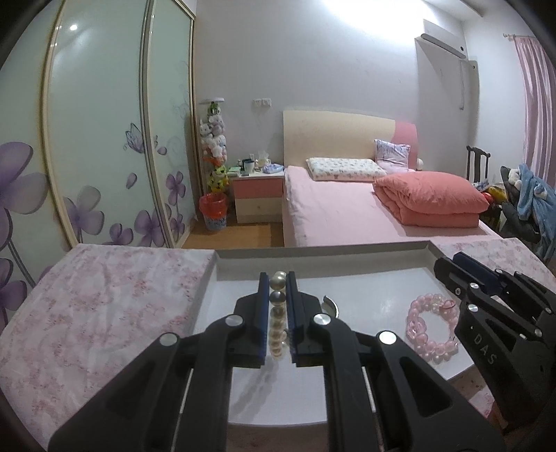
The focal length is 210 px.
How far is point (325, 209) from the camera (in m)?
1.18
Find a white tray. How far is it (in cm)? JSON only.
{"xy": [373, 283], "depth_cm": 24.8}
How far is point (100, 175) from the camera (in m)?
0.74
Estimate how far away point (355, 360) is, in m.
0.05
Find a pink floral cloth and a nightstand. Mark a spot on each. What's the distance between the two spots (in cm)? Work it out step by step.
Pink floral cloth: pixel (105, 301), depth ≈ 20.8 cm
Nightstand: pixel (257, 193), depth ≈ 182.5 cm
Gap across the image ≈ 39.3 cm
Depth gap = 182.5 − 20.8 = 161.7 cm
Total distance = √(gap across the image² + depth gap²) = √(39.3² + 161.7²) = 166.4 cm
